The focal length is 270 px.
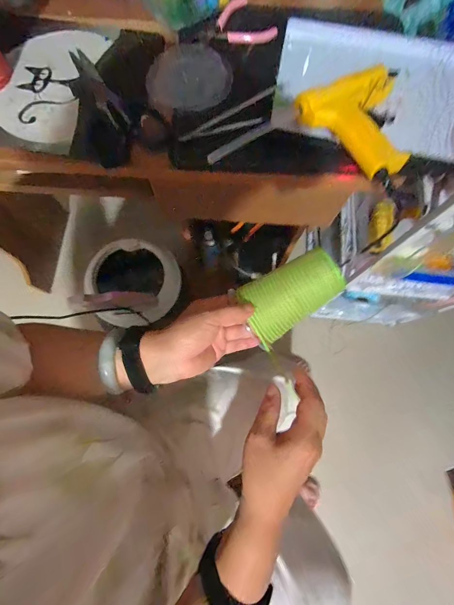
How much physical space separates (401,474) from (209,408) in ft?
3.308

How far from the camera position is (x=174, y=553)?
1.060 feet

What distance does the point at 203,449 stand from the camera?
16.74 inches

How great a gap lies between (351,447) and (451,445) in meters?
0.330

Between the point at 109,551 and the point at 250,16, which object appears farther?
the point at 250,16

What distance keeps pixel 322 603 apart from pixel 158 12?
834mm

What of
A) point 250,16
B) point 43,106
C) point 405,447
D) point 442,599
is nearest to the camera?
point 43,106

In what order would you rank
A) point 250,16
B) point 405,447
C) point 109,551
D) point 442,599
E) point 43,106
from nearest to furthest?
point 109,551 → point 43,106 → point 250,16 → point 442,599 → point 405,447

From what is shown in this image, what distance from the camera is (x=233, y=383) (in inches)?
17.56

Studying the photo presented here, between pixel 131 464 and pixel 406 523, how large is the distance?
1.085 m

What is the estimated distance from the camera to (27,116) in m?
0.320

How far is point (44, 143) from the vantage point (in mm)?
311

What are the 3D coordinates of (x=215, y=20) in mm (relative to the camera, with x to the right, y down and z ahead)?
(-16, -370, 359)

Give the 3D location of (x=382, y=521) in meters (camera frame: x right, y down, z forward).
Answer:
(0.544, 0.764, 0.955)

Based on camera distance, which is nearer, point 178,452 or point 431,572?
point 178,452

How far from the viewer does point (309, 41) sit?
1.181 feet

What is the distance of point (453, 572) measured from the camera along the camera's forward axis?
764mm

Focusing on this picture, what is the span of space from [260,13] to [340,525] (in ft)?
4.663

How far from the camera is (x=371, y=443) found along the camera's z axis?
107.7 cm

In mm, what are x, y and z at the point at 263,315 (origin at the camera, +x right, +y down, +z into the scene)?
(44, 16, 332)

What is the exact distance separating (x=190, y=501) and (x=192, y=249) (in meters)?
0.594

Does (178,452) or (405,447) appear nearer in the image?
(178,452)

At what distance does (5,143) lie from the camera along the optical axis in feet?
1.024
